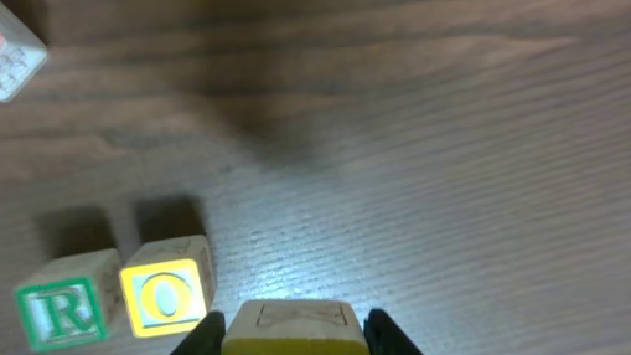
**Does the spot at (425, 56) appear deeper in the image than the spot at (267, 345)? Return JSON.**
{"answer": true}

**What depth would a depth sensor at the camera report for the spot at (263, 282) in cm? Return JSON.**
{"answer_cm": 18.5}

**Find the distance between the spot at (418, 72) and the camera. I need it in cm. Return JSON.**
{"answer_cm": 17.8}

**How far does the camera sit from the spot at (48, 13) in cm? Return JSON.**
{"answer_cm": 15.6}

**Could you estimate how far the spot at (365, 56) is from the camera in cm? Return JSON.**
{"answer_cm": 17.4}

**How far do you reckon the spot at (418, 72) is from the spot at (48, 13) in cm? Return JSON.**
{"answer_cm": 15.4}

